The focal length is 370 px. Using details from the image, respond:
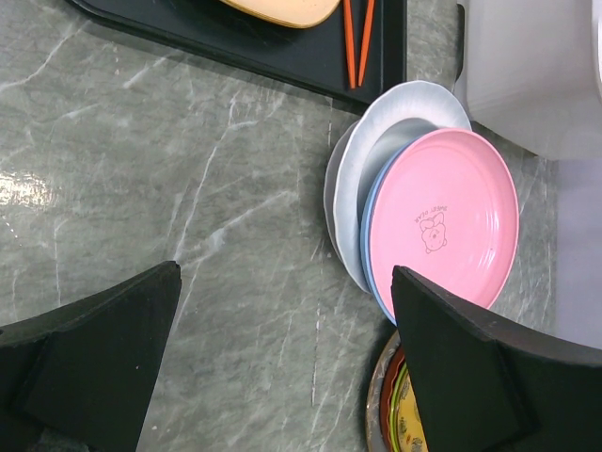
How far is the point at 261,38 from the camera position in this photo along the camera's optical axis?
1.078 ft

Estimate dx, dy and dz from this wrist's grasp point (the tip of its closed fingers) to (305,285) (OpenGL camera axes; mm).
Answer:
(11, -37, -205)

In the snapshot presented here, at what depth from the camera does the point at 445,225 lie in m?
0.37

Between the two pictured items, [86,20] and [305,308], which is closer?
[86,20]

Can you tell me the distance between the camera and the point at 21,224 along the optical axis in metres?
0.23

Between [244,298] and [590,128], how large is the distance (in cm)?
47.8

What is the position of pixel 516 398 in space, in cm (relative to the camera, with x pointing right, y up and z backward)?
(3.8, -3.0, -6.3)

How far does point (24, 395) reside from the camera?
0.07m

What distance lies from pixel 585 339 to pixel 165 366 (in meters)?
0.79

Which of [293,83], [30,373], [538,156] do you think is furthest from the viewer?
[538,156]

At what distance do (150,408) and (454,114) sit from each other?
37.4 centimetres

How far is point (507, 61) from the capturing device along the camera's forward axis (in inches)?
17.43

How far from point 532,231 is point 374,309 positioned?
42.3 centimetres

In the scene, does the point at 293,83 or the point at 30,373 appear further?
the point at 293,83

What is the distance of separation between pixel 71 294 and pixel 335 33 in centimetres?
34.0

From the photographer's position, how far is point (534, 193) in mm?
662

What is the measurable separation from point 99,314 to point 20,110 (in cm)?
20.8

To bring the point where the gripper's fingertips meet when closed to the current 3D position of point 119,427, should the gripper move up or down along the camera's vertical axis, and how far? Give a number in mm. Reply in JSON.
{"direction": "down", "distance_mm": 38}

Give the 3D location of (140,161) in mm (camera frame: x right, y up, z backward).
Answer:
(-116, 49, -268)

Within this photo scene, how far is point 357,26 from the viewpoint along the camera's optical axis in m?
0.40

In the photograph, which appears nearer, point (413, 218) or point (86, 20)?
point (86, 20)

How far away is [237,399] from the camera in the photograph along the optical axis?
1.017ft

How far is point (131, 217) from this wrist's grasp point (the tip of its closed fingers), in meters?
0.16

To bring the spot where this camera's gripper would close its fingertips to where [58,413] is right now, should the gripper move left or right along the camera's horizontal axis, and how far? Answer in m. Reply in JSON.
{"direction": "left", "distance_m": 0.044}

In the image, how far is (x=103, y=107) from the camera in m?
0.25

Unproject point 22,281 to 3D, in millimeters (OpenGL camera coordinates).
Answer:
(-172, -33, -226)

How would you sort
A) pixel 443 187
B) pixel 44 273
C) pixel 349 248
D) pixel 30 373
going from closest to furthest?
pixel 30 373 → pixel 44 273 → pixel 349 248 → pixel 443 187
